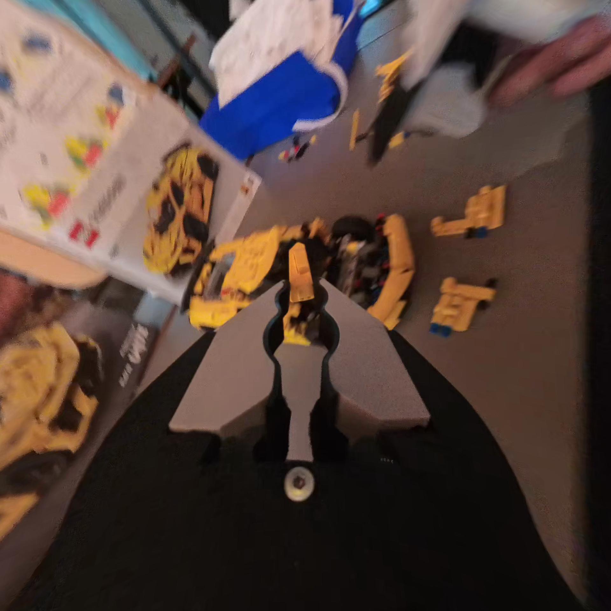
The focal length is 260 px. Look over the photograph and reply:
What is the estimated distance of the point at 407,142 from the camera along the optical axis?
11.86 inches

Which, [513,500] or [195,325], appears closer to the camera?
[513,500]

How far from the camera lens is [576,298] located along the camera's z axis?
0.513 ft

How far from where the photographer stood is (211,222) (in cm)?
42.3

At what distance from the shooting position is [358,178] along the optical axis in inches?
12.75

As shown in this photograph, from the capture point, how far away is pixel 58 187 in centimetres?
34.4

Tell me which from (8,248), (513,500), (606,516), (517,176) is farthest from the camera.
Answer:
(8,248)

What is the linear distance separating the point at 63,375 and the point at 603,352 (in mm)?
534

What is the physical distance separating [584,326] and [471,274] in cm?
7.0

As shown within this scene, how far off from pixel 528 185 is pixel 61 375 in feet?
1.84

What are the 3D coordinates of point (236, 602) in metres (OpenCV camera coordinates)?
(-0.010, 0.043, 0.037)

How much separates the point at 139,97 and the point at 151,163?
133 millimetres

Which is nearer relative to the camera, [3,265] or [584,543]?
[584,543]

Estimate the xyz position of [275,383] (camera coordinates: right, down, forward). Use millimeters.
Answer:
(-9, 23, 75)

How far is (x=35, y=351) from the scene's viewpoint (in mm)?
331

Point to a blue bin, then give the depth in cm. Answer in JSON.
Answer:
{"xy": [274, 109], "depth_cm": 45.0}

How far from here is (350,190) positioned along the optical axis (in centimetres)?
32.2

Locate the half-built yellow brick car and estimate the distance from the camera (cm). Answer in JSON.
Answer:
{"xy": [398, 261], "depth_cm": 19.7}

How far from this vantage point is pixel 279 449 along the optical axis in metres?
0.23
